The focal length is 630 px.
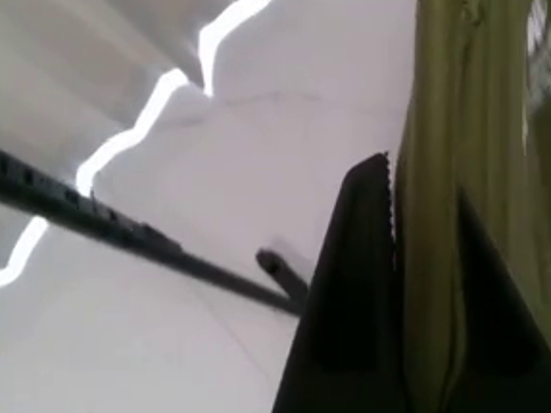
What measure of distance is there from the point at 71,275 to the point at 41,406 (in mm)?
269

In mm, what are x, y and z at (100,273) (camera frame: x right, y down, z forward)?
(-362, 140, 1353)

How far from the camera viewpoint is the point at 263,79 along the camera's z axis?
1330 mm

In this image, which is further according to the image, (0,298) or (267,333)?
(0,298)

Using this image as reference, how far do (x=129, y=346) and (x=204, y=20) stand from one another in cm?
70.5

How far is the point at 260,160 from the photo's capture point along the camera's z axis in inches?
49.94

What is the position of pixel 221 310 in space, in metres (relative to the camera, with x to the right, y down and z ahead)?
(-0.098, 0.195, 1.197)

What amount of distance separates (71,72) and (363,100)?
22.63 inches

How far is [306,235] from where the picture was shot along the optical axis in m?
1.166

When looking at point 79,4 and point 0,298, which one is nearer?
point 79,4

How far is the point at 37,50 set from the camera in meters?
1.195

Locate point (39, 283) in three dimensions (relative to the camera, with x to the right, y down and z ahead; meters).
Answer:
(-0.511, 0.167, 1.419)

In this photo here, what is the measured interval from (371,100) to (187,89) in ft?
1.407

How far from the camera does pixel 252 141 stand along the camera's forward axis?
129.4 cm

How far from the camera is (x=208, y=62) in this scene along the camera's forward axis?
1392 millimetres

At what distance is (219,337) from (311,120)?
17.92 inches

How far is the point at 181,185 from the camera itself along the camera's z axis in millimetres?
1339

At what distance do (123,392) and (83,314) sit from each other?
19.9 centimetres

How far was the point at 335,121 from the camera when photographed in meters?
1.219

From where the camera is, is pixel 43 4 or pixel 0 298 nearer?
pixel 43 4

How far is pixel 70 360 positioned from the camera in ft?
4.314
